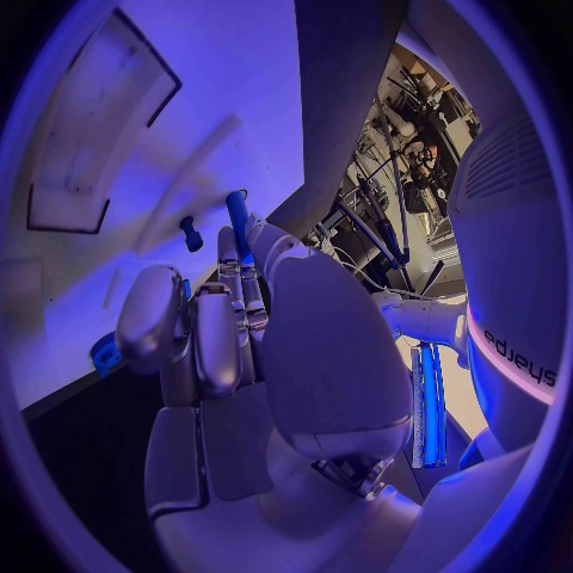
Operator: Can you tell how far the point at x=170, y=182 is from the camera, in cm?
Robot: About 8 centimeters.
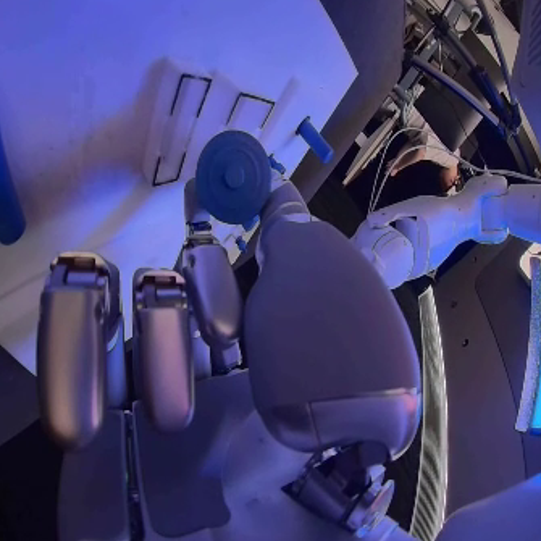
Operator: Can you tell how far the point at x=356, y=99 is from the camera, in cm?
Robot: About 32 centimeters.
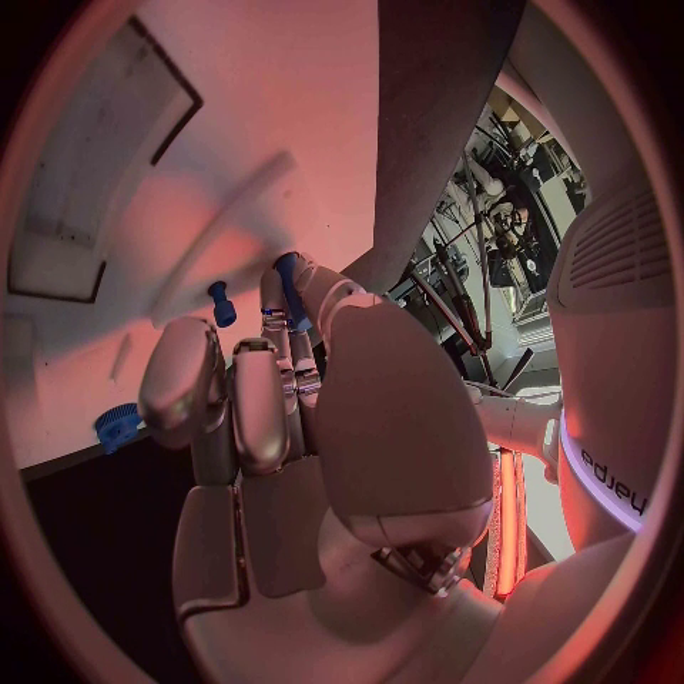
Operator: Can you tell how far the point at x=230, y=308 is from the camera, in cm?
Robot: About 10 centimeters.
